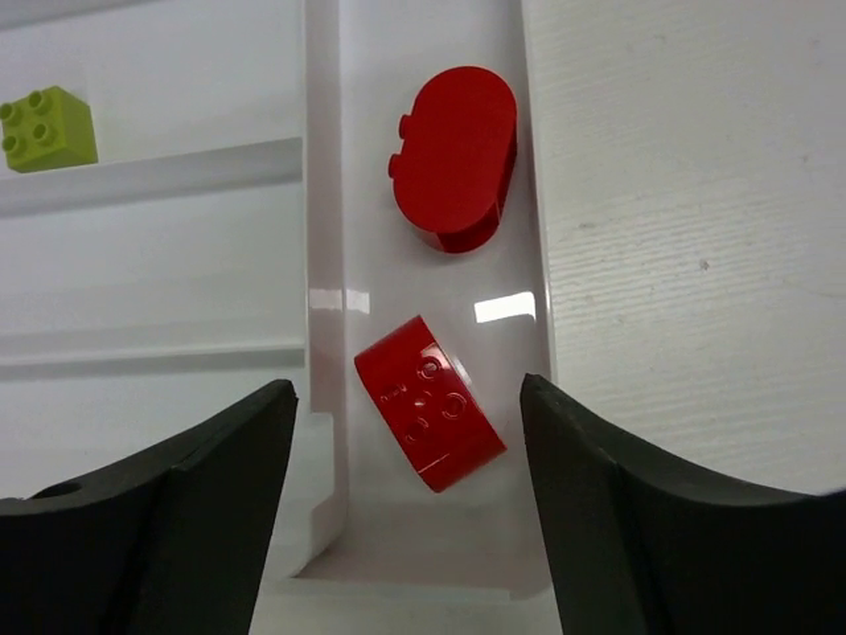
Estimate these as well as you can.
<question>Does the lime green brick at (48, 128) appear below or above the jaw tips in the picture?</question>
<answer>above</answer>
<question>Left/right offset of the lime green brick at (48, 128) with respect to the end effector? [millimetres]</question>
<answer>left by 162 mm</answer>
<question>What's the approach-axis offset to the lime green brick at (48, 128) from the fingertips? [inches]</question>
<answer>5.2 in</answer>
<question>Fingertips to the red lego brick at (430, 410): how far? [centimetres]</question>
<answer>4.2 cm</answer>
